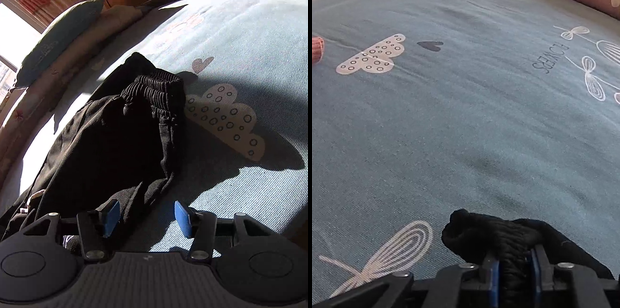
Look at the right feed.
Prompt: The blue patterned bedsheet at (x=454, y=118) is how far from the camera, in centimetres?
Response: 33.8 cm

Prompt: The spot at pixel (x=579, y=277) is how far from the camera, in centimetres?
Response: 8.7 cm

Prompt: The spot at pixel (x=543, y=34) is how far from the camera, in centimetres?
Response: 55.2 cm

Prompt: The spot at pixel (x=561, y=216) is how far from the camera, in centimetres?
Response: 26.8 cm

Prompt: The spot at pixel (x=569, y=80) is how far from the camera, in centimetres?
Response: 44.1 cm

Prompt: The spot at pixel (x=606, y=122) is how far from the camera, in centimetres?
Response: 38.1 cm

